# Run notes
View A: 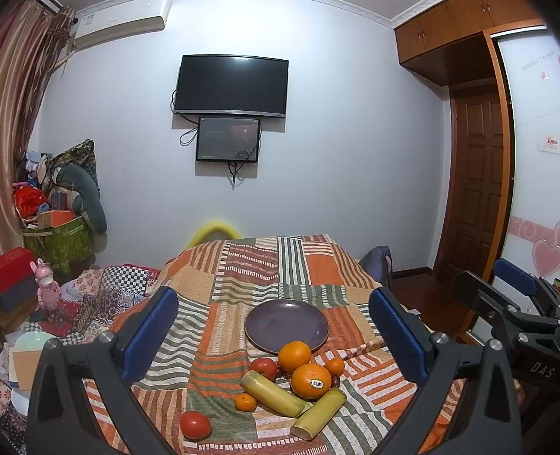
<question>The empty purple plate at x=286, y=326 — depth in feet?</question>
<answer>1.7 feet</answer>
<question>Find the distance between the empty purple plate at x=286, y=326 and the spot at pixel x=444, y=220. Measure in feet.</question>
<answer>7.0 feet</answer>
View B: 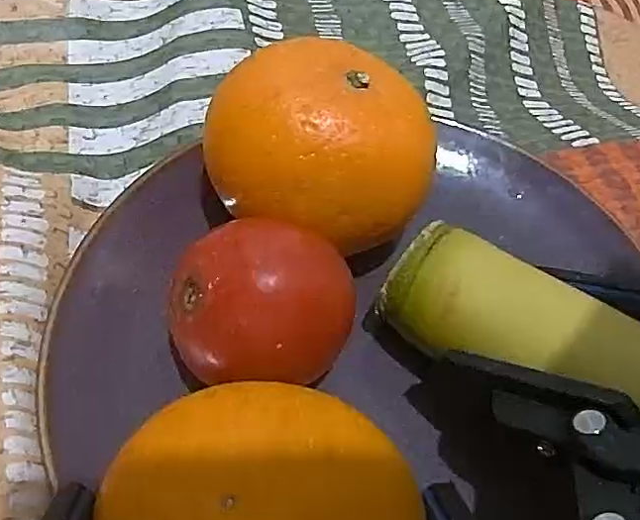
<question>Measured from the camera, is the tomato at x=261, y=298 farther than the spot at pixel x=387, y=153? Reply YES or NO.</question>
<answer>NO</answer>
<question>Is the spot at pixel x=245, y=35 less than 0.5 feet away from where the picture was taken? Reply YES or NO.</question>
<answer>NO</answer>
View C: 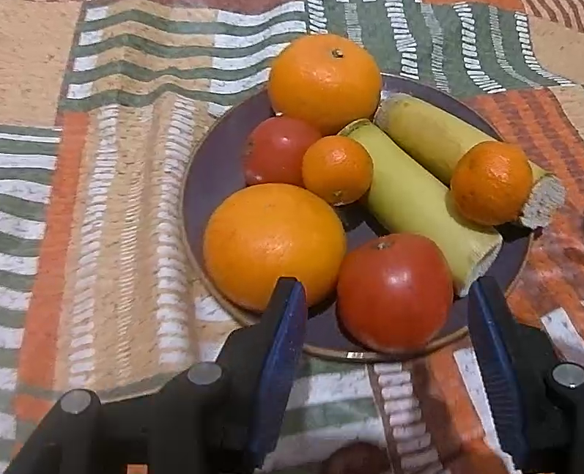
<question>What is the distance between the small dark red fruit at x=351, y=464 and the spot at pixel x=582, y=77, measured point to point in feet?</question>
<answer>1.2 feet</answer>
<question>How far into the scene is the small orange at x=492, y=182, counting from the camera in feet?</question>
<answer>0.6 feet</answer>
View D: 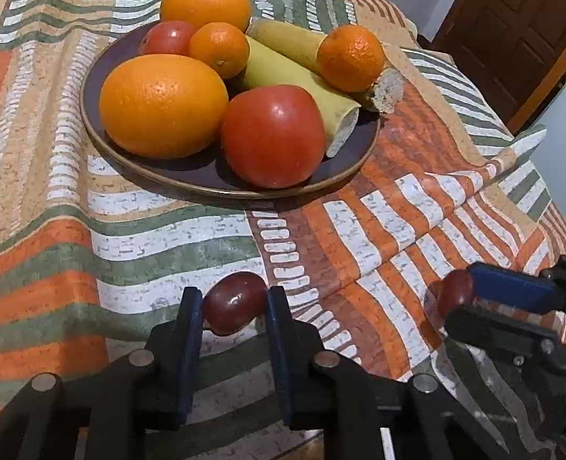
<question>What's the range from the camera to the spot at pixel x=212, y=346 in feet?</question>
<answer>0.4 feet</answer>
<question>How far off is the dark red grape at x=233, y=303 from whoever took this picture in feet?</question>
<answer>0.4 feet</answer>
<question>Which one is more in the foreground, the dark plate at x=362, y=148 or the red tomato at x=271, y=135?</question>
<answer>the red tomato</answer>
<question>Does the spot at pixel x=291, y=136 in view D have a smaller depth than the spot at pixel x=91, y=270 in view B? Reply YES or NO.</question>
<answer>YES</answer>
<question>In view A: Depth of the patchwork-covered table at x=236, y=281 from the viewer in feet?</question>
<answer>2.2 feet</answer>
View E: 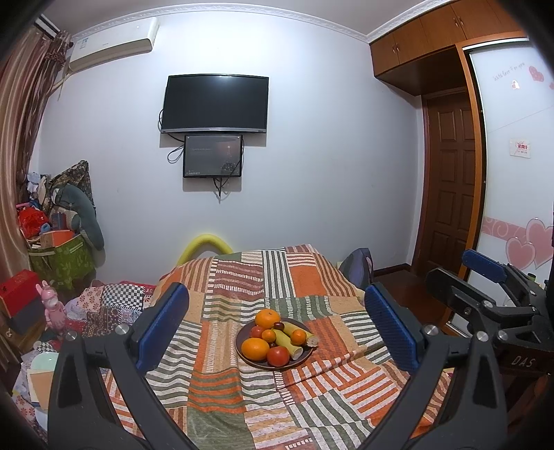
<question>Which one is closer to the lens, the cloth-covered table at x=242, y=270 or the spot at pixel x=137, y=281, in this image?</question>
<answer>the cloth-covered table at x=242, y=270</answer>
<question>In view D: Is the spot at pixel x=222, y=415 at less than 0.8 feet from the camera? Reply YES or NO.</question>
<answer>YES</answer>
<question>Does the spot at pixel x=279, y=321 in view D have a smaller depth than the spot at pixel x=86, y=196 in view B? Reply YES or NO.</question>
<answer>YES</answer>
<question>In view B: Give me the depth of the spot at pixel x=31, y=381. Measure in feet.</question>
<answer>0.5 feet</answer>
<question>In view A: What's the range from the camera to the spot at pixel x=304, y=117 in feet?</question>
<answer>4.7 feet</answer>
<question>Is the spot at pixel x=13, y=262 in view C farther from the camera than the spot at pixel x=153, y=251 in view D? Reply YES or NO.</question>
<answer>YES</answer>
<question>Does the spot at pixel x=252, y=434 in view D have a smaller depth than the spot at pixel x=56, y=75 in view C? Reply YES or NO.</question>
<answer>YES</answer>
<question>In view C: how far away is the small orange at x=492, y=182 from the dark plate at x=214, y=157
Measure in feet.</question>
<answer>0.5 feet</answer>
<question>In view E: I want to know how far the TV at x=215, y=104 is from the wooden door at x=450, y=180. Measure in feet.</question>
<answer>6.9 feet</answer>
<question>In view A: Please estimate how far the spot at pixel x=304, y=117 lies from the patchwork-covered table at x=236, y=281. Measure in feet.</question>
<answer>4.1 feet</answer>
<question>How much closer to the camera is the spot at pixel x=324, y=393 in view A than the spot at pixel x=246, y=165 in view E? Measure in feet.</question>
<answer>3.7 feet</answer>
